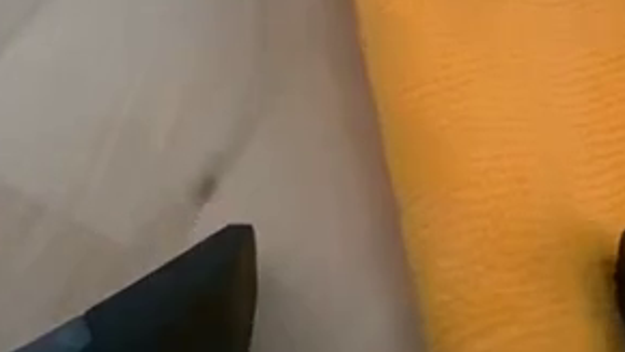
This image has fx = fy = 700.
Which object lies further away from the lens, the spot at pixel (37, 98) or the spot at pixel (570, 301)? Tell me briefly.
The spot at pixel (37, 98), it's more distant.
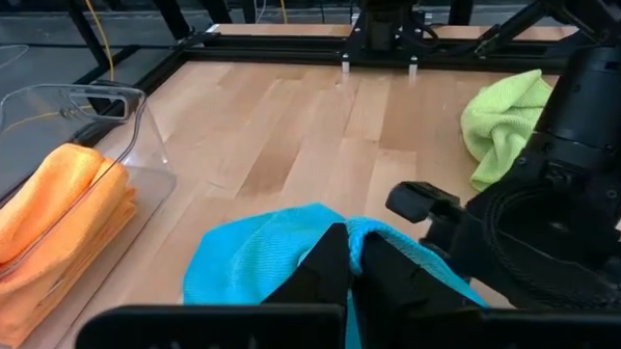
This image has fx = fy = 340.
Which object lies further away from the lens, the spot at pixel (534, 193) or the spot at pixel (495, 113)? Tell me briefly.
The spot at pixel (495, 113), it's more distant.
